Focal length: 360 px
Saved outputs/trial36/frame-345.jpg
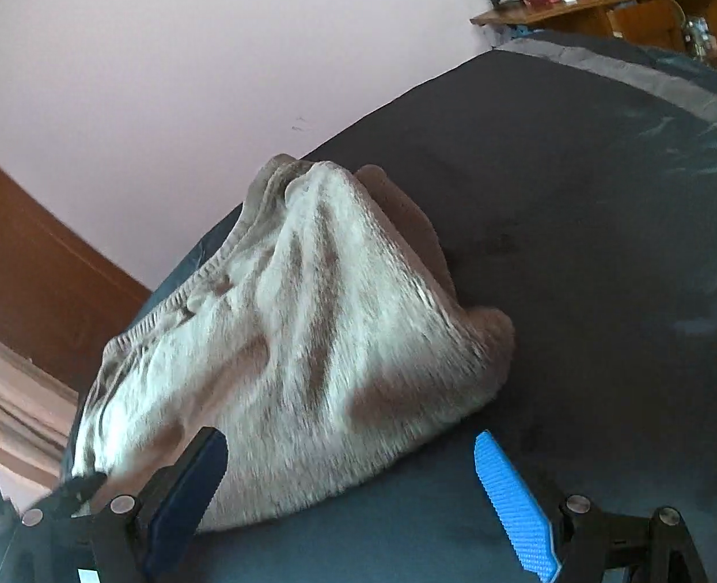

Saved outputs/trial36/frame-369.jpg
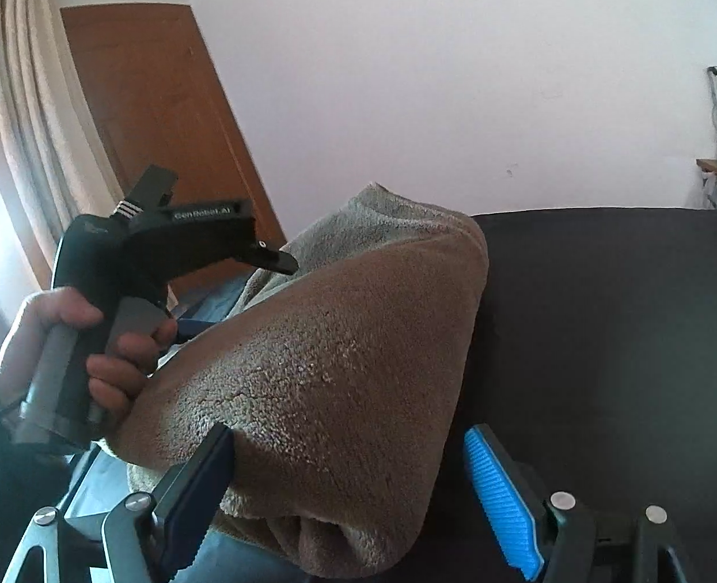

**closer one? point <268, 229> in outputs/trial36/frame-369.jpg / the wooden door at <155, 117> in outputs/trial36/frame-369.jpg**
The wooden door at <155, 117> in outputs/trial36/frame-369.jpg

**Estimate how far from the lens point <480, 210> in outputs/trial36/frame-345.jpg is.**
20.2 cm

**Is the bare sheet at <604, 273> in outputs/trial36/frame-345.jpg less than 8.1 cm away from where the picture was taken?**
No

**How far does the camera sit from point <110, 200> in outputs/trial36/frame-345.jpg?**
141.4 cm

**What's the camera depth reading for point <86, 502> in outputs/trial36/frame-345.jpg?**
16.7 cm

